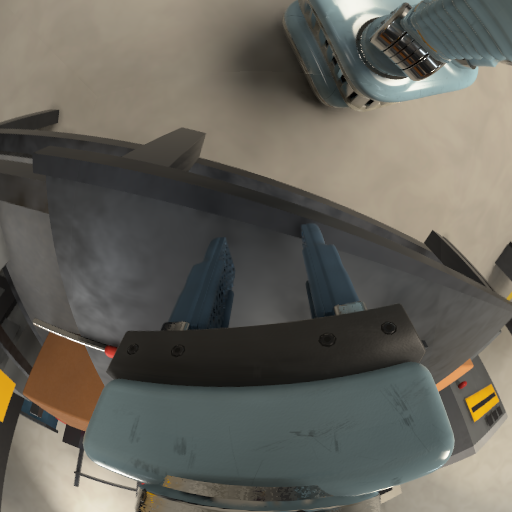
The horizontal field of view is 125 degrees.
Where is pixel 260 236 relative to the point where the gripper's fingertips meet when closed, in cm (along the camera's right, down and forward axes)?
(-0.4, -1.0, 1.6)

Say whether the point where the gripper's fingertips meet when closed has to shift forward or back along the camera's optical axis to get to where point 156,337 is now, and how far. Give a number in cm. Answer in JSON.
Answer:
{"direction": "back", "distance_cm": 8.3}

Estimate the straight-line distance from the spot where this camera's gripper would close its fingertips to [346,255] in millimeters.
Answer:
75

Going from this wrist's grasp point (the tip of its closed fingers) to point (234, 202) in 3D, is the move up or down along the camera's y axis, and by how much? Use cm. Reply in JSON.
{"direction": "up", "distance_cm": 2.7}

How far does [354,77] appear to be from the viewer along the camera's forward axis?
1.323 ft

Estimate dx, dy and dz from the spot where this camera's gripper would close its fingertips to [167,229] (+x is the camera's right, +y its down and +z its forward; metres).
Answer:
(-0.071, -0.015, 0.007)

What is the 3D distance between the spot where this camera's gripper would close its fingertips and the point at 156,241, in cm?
8.3

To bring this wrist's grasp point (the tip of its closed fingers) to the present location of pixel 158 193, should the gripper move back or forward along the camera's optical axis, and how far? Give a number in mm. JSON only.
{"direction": "back", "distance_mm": 24}

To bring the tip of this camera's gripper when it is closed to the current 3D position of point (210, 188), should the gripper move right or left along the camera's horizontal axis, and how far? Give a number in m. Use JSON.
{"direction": "left", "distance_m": 0.033}

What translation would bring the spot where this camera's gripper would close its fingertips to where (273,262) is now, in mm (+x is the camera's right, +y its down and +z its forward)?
(7, 10, 31)

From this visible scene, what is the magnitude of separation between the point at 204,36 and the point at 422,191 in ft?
4.46

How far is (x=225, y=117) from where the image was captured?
2.830 feet

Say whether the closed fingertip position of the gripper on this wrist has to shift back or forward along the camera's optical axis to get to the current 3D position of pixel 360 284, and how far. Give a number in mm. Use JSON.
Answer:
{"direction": "forward", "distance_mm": 54}

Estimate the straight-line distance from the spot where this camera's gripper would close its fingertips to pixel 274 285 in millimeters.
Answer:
56

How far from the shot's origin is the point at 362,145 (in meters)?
0.95

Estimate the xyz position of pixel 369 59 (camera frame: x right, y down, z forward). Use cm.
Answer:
(24.0, -41.6, 33.3)

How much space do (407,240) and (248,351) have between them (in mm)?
821

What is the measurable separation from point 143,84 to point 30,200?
2.576ft

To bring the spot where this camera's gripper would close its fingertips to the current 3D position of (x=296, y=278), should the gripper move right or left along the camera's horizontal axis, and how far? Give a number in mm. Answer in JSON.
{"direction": "right", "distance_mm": 27}

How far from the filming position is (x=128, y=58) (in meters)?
0.64
